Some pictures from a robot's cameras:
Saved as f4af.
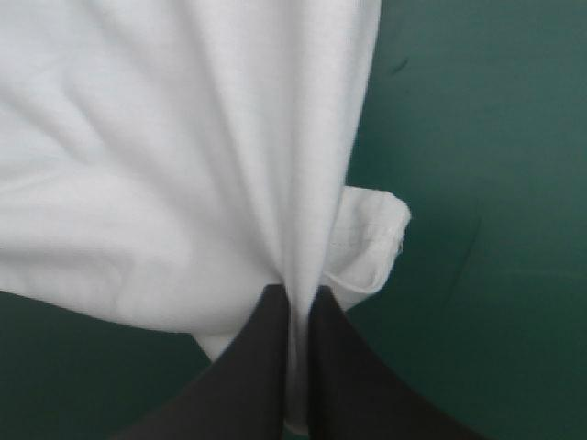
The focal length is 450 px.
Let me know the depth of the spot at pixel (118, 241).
about 174 mm
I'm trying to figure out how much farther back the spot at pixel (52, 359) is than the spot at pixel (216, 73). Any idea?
about 49 mm
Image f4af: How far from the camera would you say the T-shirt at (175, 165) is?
about 171 mm
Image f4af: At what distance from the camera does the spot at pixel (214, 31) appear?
about 158 mm
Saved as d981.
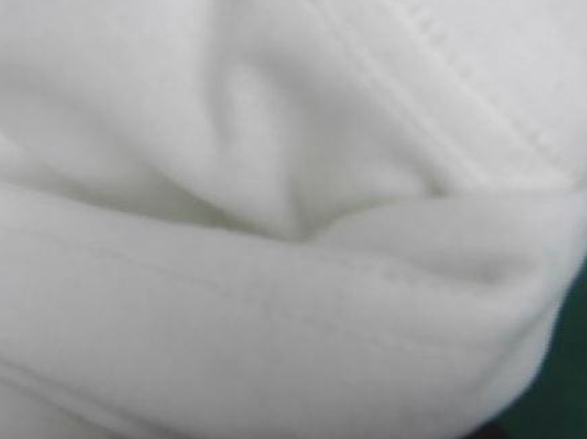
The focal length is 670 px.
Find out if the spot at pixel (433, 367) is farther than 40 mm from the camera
yep
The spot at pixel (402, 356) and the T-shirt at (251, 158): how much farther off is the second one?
about 26 mm
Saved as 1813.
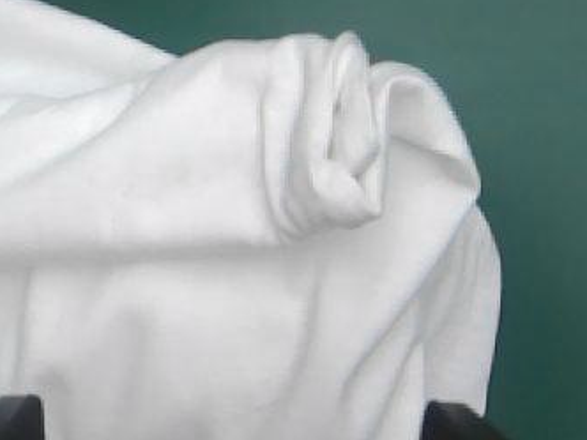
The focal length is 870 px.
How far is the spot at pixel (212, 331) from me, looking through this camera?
about 228 mm
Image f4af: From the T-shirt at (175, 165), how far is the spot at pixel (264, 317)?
about 90 mm
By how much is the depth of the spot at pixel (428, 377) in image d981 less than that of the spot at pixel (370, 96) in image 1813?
115 mm
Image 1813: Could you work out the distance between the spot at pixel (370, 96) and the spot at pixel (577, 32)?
about 85 mm
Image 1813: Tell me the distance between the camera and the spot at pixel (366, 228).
about 213 mm
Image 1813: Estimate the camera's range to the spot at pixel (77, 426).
about 256 mm
